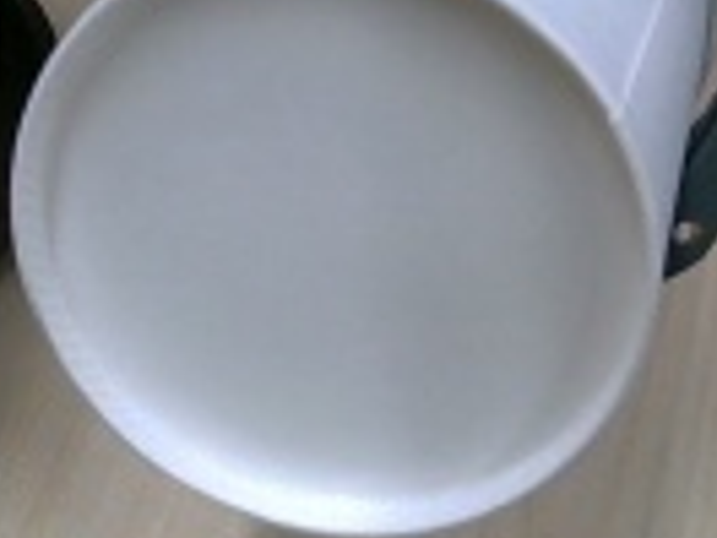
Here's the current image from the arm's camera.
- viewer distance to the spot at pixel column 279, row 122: 9.4 cm
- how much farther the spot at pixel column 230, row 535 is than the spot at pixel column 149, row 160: 8.4 cm
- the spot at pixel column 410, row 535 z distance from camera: 10.5 cm
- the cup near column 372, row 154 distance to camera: 9.4 cm
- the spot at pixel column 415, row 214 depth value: 9.5 cm
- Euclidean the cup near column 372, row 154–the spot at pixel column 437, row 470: 3.0 cm
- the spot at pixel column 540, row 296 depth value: 9.6 cm
